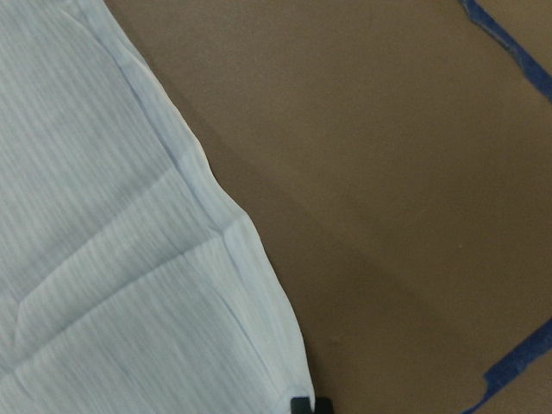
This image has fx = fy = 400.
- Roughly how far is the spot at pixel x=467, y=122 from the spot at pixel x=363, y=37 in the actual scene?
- 7 cm
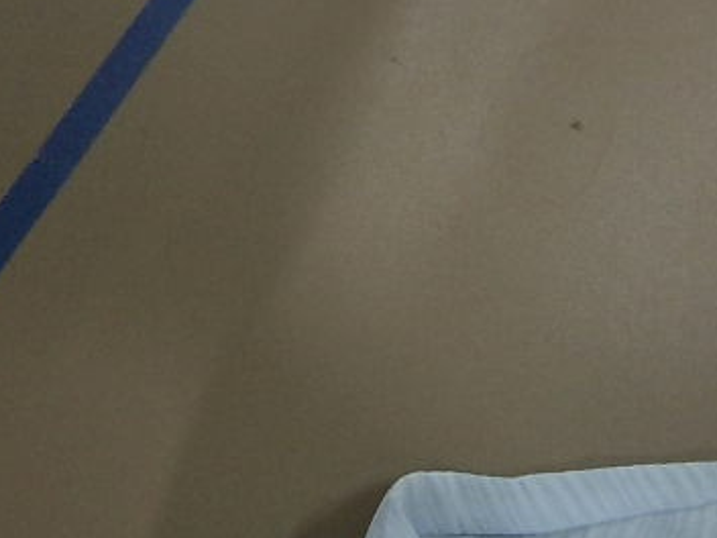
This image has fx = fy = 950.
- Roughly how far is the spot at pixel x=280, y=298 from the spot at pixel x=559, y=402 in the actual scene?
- 8 cm
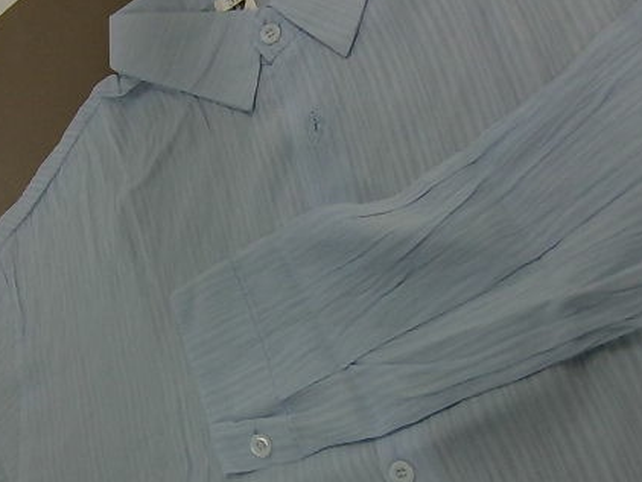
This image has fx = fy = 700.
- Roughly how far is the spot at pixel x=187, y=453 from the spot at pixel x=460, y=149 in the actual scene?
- 23 cm
